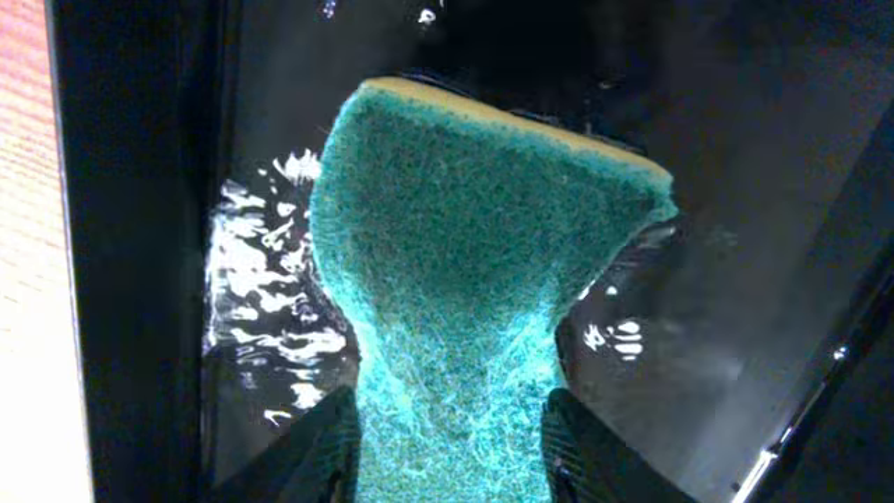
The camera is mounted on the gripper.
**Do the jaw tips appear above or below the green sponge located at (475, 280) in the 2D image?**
below

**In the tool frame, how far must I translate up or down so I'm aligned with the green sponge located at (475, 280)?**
up by 1.1 in

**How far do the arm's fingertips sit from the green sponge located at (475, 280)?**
1.1 in

